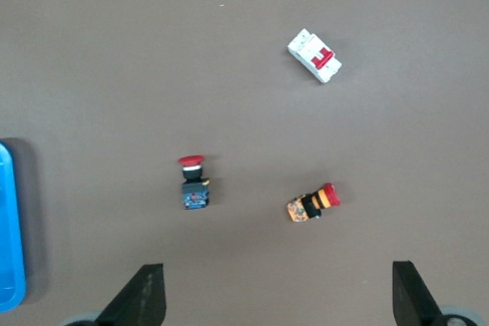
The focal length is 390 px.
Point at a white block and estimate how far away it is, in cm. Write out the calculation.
Position in the image: (307, 46)
Edge pixels: (296, 37), (334, 73)
Size in pixels = sqrt((334 - 296)^2 + (73 - 37)^2) = 52 px
Actual size: about 7.5 cm
Distance = focal length * actual size / size in pixels = 390 * 7.5 / 52 = 56.2 cm
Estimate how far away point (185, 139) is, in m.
0.609
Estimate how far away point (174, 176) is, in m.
0.610
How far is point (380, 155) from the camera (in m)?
0.616
